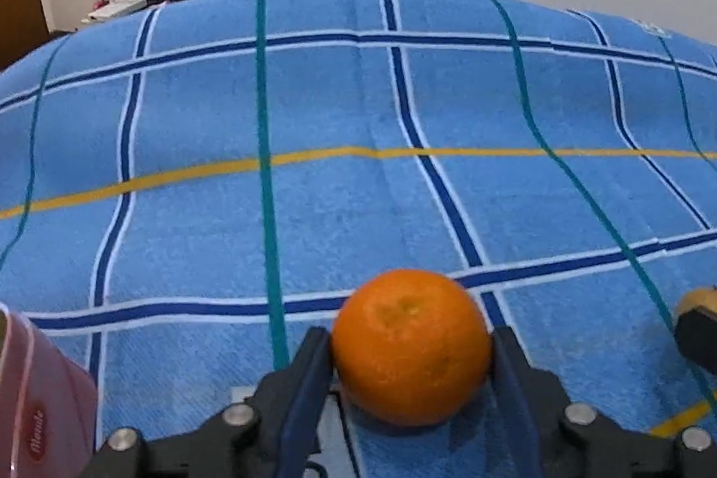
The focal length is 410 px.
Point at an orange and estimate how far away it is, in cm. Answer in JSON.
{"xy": [412, 346], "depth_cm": 10.1}
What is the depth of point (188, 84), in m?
0.189
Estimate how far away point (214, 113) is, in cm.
19.0
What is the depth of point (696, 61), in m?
0.267
